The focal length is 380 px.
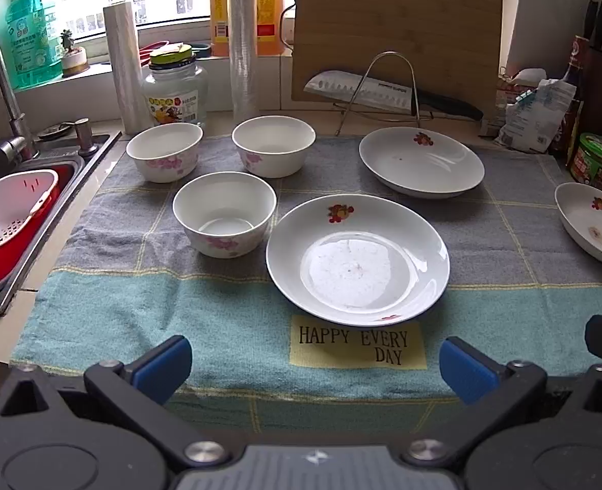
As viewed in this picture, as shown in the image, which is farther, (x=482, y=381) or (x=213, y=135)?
(x=213, y=135)

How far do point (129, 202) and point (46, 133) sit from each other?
0.377 m

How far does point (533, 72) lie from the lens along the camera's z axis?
0.568 meters

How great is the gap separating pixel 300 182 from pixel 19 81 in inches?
28.81

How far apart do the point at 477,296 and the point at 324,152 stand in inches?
12.53

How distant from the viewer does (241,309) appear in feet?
1.170

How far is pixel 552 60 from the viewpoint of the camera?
0.576m

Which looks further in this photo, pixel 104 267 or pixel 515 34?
pixel 515 34

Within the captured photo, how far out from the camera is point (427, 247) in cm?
38.6

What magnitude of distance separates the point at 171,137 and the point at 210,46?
240 millimetres

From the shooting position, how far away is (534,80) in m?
0.569

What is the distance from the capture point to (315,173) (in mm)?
525

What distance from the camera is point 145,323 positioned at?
334mm

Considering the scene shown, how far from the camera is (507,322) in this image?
33.9 cm

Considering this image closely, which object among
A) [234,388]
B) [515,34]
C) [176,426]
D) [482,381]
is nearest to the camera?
[176,426]

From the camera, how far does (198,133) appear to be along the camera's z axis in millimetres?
517

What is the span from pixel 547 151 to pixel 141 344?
71.7 centimetres

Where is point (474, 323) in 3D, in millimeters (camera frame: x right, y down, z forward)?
(170, 77, 341)

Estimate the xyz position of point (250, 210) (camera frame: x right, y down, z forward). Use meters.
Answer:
(-0.058, -0.040, 0.431)

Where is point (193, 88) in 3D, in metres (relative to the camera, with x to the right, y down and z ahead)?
(-0.181, -0.260, 0.579)

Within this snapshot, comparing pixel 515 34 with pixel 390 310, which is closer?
pixel 390 310

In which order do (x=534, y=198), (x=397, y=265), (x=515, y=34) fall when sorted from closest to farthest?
(x=397, y=265)
(x=534, y=198)
(x=515, y=34)

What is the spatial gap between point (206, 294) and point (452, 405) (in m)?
0.253
